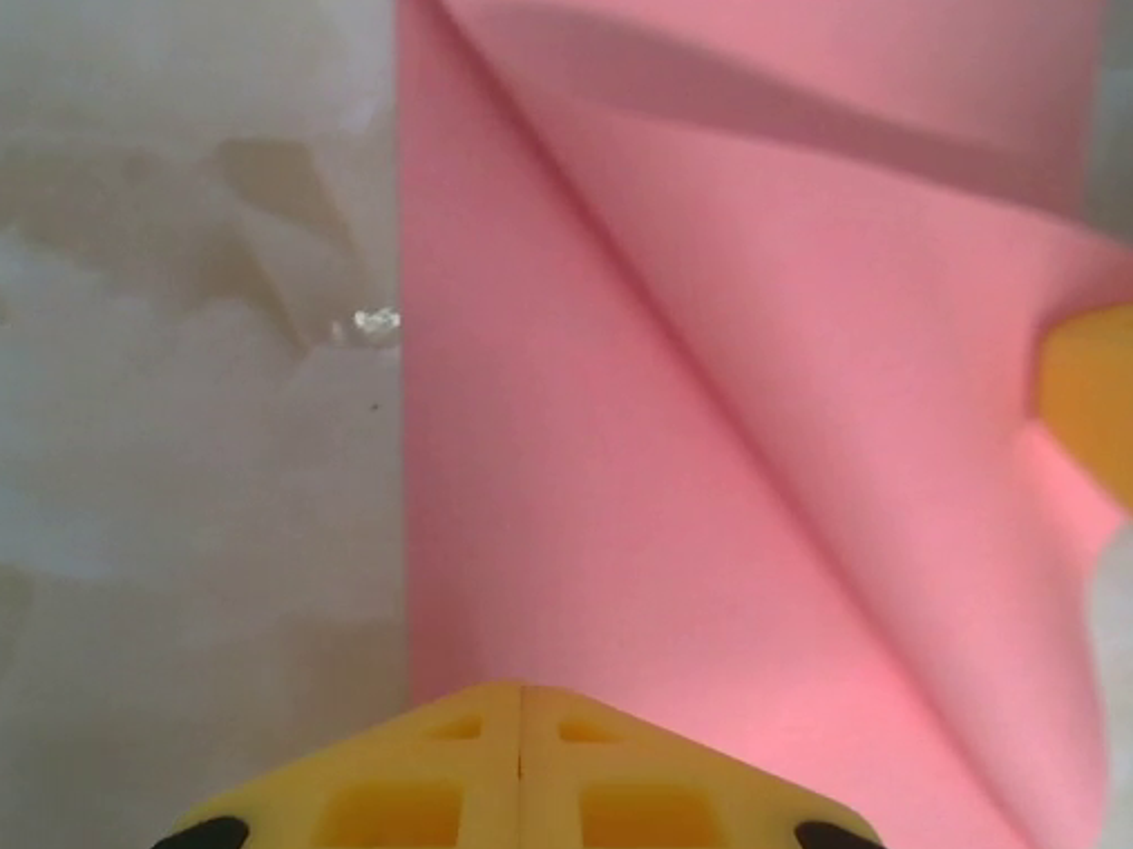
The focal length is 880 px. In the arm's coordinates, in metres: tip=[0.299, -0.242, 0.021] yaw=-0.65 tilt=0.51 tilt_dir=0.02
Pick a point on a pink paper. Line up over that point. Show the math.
Pink paper: pixel (745, 119)
Going straight down, the gripper lands at: (492, 693)
Gap right in the image ≈ 0.032 m
Gap up in the image ≈ 0.066 m
Image right, in the arm's axes = (cos(yaw), sin(yaw)) = (cos(-0.65), sin(-0.65)) = (0.796, -0.605)
Image up, in the arm's axes = (-sin(yaw), cos(yaw)) = (0.605, 0.796)
Move = gap right × image right + gap up × image up = 0.032 × (0.796, -0.605) + 0.066 × (0.605, 0.796) = (0.065, 0.033) m
Target = tip + move = (0.299, -0.242) + (0.065, 0.033) = (0.364, -0.209) m
Length of the move = √(0.065² + 0.033²) = 0.073 m
Lined up before moving (within 0.02 m)? 0.073 ≥ 0.02, so no
